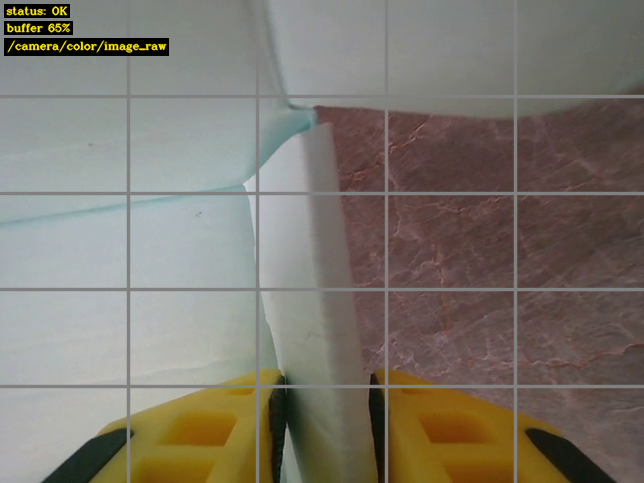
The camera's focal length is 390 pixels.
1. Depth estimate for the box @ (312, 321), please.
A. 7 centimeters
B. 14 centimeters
A
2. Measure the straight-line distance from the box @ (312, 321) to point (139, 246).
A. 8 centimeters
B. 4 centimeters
A
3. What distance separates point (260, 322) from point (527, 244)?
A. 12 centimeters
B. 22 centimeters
A
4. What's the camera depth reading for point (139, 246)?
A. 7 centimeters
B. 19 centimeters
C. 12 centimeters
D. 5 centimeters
C
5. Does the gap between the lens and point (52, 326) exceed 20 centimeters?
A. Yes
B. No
B
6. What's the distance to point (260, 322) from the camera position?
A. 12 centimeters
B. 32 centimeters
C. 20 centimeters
A
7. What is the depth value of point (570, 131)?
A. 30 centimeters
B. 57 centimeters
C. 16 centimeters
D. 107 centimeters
C
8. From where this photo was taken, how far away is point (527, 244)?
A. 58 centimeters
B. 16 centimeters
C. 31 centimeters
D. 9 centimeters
B
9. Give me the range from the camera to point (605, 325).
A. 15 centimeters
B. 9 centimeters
A
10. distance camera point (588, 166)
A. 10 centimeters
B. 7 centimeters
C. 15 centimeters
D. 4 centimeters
C
